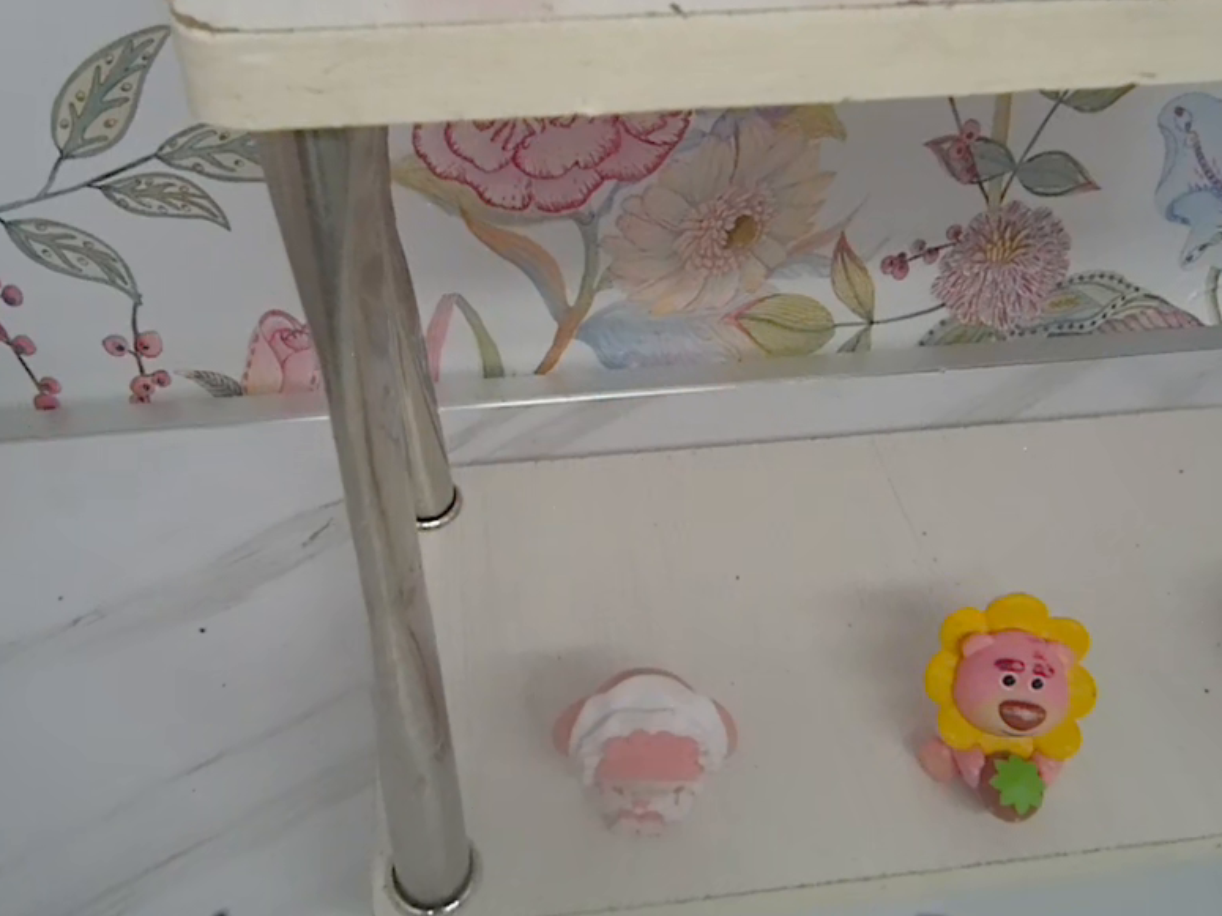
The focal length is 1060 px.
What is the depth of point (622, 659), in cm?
41.8
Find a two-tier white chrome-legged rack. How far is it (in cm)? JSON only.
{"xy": [774, 569], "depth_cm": 45.1}
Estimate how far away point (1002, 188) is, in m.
0.647
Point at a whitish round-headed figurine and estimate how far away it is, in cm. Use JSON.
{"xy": [648, 740], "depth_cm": 33.5}
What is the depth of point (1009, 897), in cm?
41.9
